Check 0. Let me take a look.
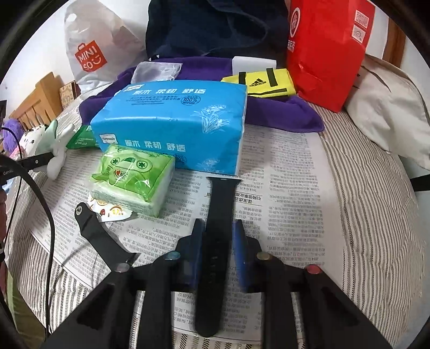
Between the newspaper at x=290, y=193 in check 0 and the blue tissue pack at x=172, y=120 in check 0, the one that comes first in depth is the blue tissue pack.
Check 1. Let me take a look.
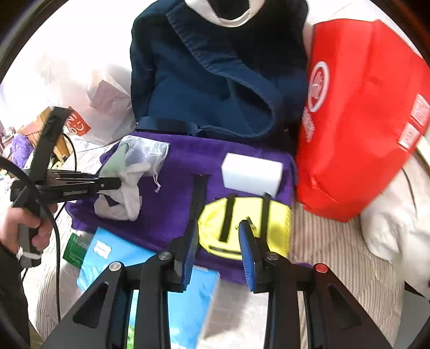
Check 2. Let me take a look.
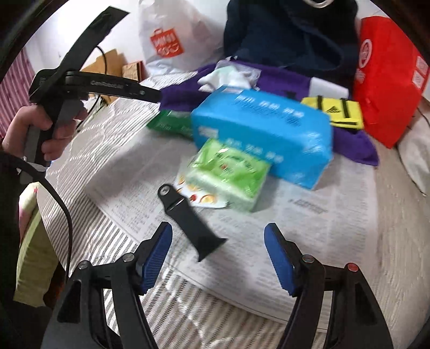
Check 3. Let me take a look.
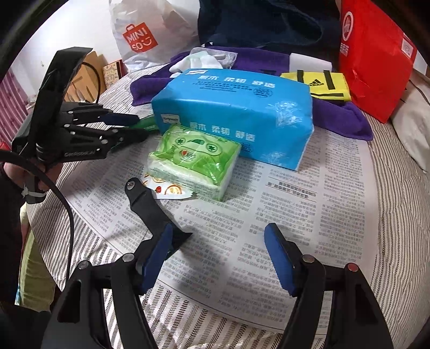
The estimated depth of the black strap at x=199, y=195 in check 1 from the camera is 0.26 m.
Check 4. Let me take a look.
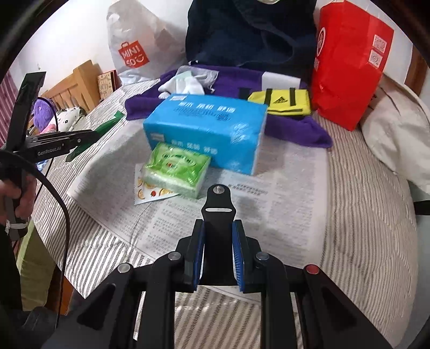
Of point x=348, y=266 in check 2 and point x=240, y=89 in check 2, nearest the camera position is point x=348, y=266 in check 2.
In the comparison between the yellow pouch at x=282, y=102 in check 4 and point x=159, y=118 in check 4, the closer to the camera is point x=159, y=118 in check 4.
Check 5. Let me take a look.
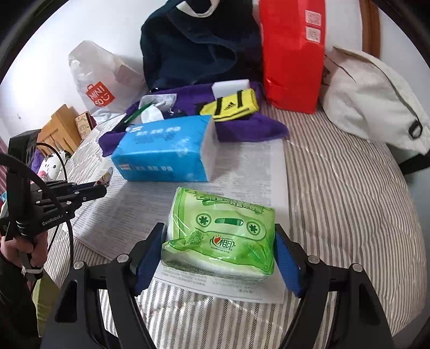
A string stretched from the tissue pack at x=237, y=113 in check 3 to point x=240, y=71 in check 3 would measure 0.07 m.
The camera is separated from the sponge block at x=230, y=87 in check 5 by 0.32 m.
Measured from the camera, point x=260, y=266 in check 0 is 0.07 m away.
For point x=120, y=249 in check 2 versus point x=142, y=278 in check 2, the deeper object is point x=120, y=249 in check 2.
